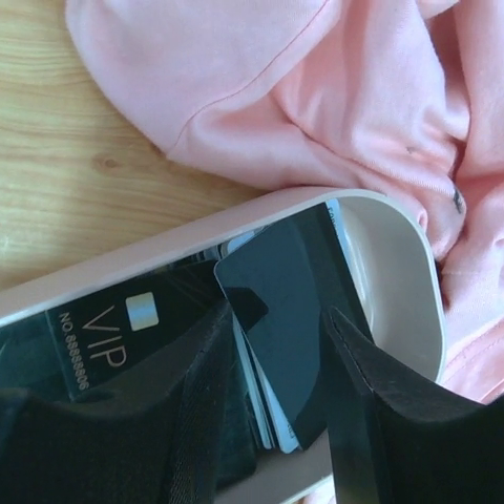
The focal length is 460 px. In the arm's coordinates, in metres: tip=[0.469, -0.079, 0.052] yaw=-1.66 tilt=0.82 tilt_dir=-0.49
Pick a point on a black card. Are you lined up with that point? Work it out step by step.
Black card: at (285, 277)
Going straight down, the gripper lands at: (267, 306)
Gap right in the picture ~ 0.007 m
Gap up in the picture ~ 0.010 m
Picture right, in the arm's axes = (cos(yaw), sin(yaw)) = (cos(-1.66), sin(-1.66)) = (-0.089, -0.996)
Picture up, in the arm's axes = (-sin(yaw), cos(yaw)) = (0.996, -0.089)
Move = gap right * picture right + gap up * picture up = 0.007 * (-0.089, -0.996) + 0.010 * (0.996, -0.089) = (0.009, -0.008) m
New position = tip + move = (0.469, -0.079) + (0.009, -0.008) = (0.478, -0.087) m
Distance to move = sqrt(0.009**2 + (-0.008)**2) = 0.012 m
Lined up (within 0.02 m)? 0.012 < 0.02, so yes
